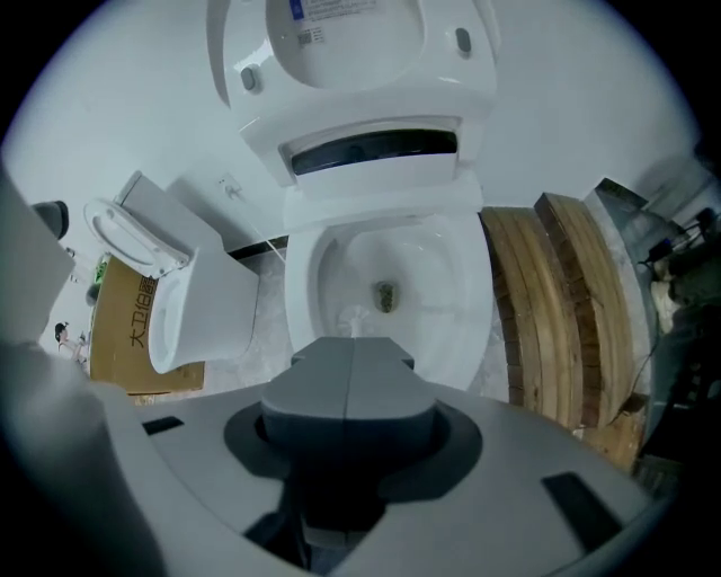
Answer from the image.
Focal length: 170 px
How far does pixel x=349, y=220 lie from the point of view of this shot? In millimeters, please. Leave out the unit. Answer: 320
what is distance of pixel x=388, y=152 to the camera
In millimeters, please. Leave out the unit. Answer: 233
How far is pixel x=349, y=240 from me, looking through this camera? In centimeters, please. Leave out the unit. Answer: 43.5
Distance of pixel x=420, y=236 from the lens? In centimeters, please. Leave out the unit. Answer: 38.5
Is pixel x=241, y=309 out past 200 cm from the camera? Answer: nope
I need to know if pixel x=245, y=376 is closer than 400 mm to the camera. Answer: nope
